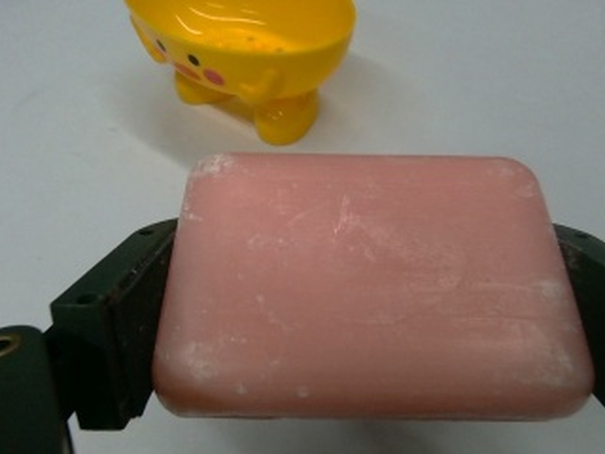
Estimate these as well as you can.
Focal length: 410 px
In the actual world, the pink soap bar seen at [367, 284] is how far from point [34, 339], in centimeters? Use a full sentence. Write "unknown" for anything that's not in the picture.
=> From the pink soap bar seen at [367, 284] to point [34, 339] it is 5.3 centimeters.
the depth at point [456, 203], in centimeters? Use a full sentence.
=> Point [456, 203] lies at roughly 7.9 centimeters from the camera.
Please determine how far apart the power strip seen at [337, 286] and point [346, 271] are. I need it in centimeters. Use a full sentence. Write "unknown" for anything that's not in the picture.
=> unknown
